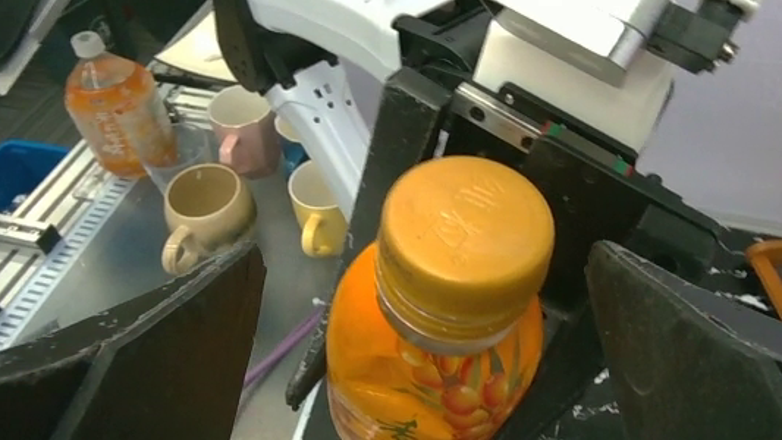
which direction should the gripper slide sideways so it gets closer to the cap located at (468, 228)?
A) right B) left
A)
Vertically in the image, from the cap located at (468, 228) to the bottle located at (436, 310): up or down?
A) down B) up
A)
